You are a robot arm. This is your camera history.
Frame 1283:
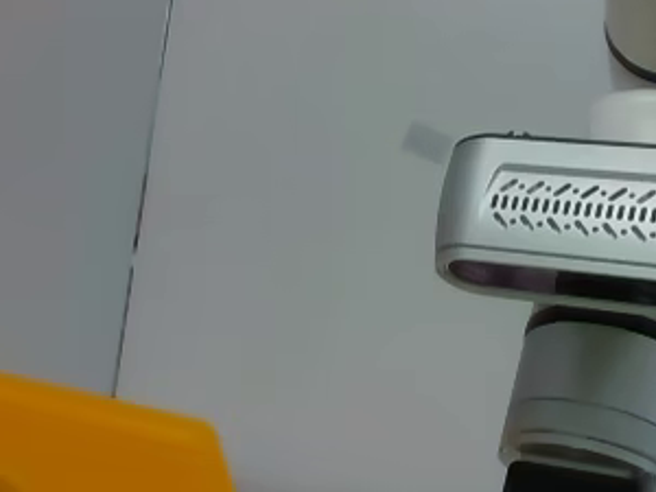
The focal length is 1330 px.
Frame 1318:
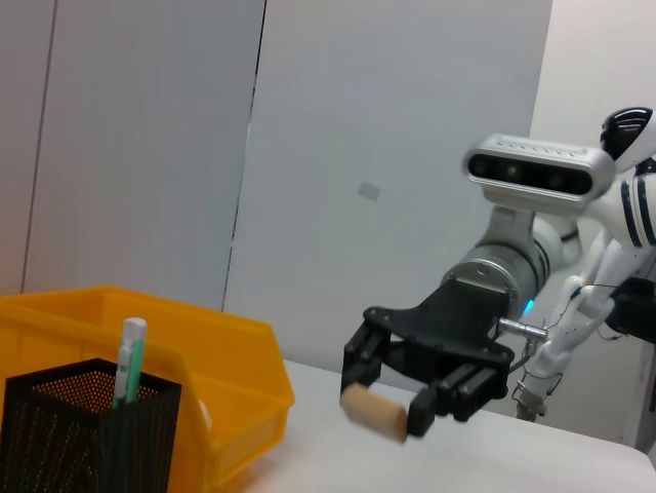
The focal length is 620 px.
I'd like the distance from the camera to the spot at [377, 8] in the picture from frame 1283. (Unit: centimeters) About 91.6 centimeters.
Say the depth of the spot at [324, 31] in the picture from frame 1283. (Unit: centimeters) About 92.6 centimeters.
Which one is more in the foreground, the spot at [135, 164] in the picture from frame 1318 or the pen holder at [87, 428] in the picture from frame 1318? The pen holder at [87, 428] in the picture from frame 1318.
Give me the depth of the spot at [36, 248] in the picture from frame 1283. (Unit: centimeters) About 83.8 centimeters.
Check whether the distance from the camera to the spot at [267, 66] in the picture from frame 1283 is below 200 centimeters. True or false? True.
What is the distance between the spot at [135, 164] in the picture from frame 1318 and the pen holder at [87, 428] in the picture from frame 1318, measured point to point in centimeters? About 42.2 centimeters.
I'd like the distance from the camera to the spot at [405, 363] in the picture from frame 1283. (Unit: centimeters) About 91.4 centimeters.
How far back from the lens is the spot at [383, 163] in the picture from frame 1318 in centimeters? About 90.1 centimeters.
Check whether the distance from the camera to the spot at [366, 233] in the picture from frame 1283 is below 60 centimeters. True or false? False.
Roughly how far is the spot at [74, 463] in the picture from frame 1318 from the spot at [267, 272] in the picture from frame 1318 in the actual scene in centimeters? About 61.9 centimeters.
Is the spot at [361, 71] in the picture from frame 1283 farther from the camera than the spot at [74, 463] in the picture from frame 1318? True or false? True.
